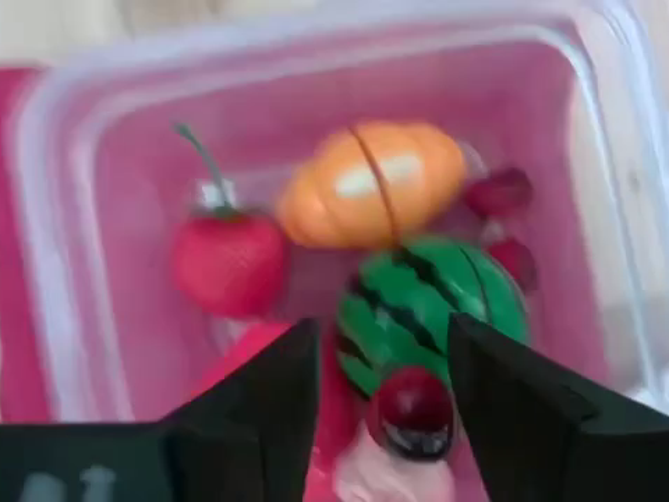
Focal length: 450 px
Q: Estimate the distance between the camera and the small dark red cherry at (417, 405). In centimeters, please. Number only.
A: 11.8
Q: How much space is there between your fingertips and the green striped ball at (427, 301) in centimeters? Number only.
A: 2.2
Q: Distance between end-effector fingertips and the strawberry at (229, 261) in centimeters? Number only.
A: 6.1
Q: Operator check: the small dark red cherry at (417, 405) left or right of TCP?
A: right
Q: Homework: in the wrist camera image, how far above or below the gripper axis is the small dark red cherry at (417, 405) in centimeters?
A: 2.1 down
